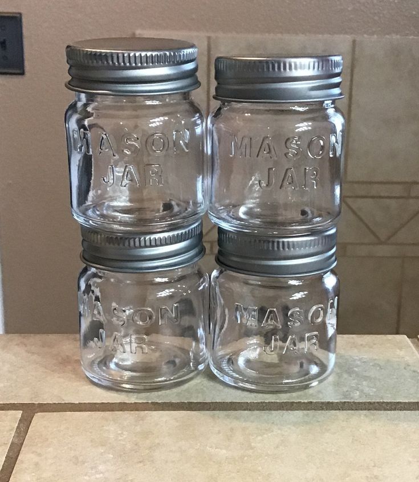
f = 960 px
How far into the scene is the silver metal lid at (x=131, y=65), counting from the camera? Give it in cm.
Depth: 34.1 centimeters.

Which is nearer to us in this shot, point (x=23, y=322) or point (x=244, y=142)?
point (x=244, y=142)

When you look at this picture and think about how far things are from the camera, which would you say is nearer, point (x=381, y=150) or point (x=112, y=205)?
That would be point (x=112, y=205).

